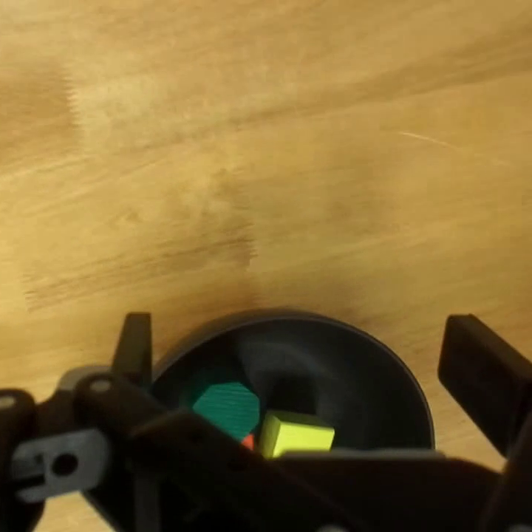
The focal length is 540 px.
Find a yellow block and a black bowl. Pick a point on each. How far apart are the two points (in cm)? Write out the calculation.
Yellow block: at (294, 431), depth ≈ 30.1 cm
Black bowl: at (317, 368), depth ≈ 32.1 cm
Gap in the image plane ≈ 3.6 cm
Depth gap = 32.1 - 30.1 = 2.0 cm
Straight-line distance = sqrt(gap in the image plane^2 + depth gap^2) = sqrt(3.6^2 + 2.0^2) = 4.1 cm
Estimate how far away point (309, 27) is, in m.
0.289
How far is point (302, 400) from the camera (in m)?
0.325
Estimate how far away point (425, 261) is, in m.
0.329
